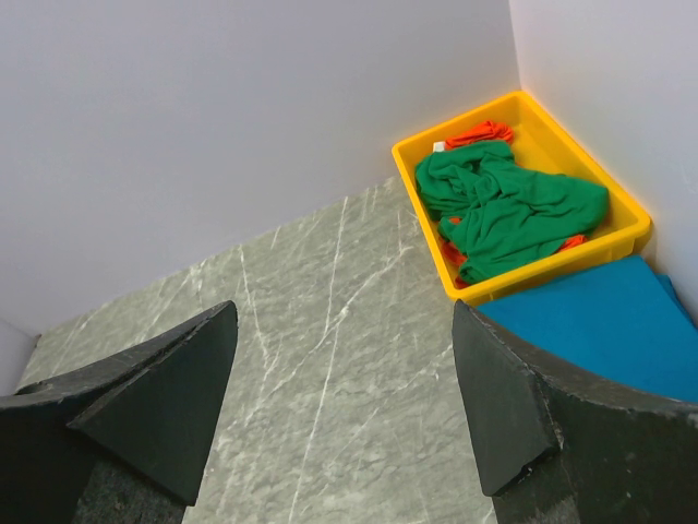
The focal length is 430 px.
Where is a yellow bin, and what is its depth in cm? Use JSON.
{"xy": [543, 147], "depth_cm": 70.1}
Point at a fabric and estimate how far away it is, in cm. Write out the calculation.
Pixel: (488, 130)
Edges: (453, 136), (511, 130)
Apparent size = sqrt((511 - 453)^2 + (136 - 130)^2) = 58 px
Physical size ≈ 10.2 cm
Distance from the camera = focal length * physical size / apparent size = 430 * 10.2 / 58 = 75.6 cm
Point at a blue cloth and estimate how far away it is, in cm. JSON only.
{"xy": [612, 317], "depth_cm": 47.4}
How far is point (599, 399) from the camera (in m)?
0.07
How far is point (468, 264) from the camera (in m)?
0.57
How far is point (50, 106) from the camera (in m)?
0.66
